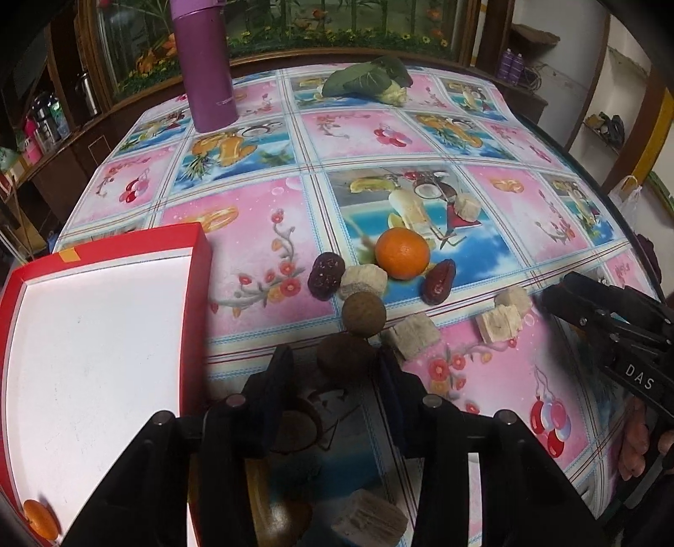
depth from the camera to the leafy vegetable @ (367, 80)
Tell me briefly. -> It's about 28.8 cm away.
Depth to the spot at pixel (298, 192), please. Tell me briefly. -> 19.2 cm.
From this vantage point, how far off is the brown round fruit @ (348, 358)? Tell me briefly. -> Estimated at 11.2 cm.
